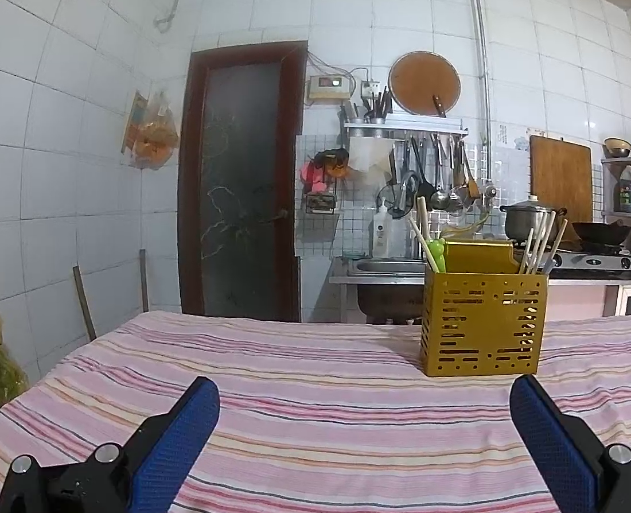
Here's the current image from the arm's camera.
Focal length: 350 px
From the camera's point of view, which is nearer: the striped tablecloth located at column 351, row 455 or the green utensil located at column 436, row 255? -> the striped tablecloth
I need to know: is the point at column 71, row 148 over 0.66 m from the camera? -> yes
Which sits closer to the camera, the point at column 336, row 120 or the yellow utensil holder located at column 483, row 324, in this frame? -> the yellow utensil holder located at column 483, row 324
